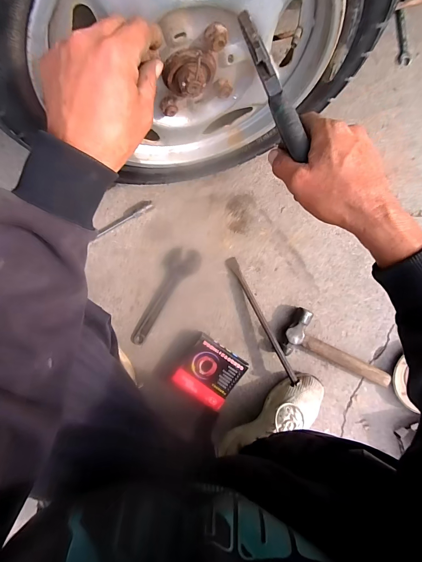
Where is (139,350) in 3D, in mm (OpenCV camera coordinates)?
(-164, 158, 669)

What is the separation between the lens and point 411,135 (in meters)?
0.638

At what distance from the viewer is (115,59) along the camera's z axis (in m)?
0.215

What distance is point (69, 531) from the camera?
8.88 inches

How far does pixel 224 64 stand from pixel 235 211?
0.338 meters

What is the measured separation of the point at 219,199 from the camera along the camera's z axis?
2.145 ft

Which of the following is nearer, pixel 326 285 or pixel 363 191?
pixel 363 191

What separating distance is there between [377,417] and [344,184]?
2.011ft

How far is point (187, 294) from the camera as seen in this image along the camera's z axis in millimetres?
663

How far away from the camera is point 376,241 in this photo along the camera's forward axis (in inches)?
9.53

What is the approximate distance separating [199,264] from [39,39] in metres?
0.457

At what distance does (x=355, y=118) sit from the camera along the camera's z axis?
25.35 inches

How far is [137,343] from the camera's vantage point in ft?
2.193

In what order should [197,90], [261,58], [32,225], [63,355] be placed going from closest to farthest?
[32,225]
[261,58]
[63,355]
[197,90]

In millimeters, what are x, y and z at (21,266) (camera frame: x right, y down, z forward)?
(-154, -12, 238)

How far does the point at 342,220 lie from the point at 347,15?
8.52 inches

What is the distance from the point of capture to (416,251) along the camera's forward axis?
8.95 inches

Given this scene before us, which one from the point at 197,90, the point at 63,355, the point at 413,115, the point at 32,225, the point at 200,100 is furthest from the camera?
the point at 413,115

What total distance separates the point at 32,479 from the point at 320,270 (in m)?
0.596

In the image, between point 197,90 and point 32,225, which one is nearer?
point 32,225

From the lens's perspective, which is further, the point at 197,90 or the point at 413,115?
the point at 413,115

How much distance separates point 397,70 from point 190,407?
33.93 inches

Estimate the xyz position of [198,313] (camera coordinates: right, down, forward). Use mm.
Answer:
(-29, 74, 673)
